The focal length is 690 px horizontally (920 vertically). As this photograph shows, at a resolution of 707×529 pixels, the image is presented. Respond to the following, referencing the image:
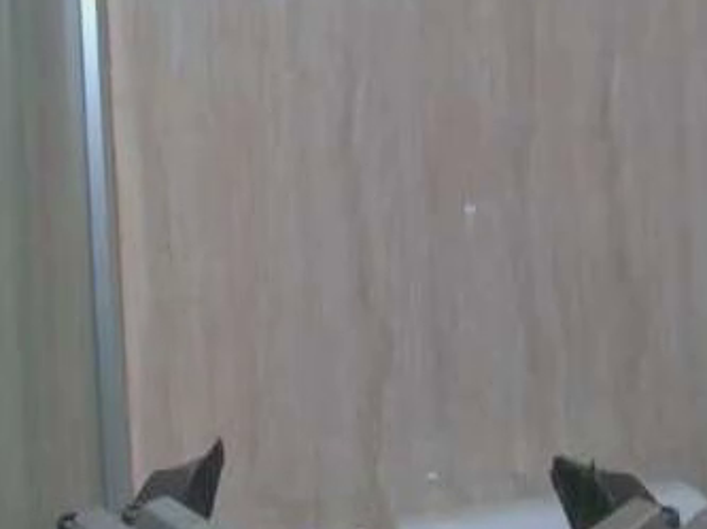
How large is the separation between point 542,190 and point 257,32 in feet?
1.527

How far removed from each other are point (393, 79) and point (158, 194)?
37.3cm

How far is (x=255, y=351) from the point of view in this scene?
102.2 centimetres

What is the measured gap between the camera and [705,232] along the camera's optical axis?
41.92 inches

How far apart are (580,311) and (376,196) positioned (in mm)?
340

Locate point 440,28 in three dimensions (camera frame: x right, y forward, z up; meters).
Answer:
(0.133, 1.040, 0.267)

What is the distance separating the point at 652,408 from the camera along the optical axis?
105.8 cm

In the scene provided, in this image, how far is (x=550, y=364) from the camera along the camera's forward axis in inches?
41.27

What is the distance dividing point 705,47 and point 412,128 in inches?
18.74

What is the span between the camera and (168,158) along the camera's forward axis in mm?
1022

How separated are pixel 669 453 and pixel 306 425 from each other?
1.849ft

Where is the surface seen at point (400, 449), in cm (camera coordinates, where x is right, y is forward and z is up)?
(7.1, 103.3, -20.9)

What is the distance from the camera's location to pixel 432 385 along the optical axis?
1037mm

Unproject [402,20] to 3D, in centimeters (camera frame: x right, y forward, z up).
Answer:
(7.4, 103.7, 27.5)

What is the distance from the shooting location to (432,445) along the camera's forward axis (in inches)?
40.78

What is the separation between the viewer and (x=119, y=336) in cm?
101.5

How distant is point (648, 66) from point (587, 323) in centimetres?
31.6

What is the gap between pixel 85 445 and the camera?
0.971m
